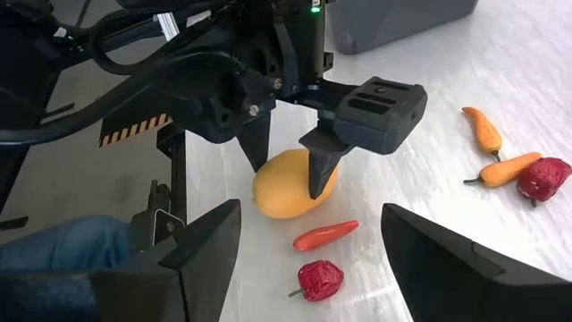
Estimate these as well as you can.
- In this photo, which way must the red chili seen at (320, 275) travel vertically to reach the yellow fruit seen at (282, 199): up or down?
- up
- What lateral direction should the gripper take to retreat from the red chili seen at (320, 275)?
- left
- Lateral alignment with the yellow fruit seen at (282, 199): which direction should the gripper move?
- left
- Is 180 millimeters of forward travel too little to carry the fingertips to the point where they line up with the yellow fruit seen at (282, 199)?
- no
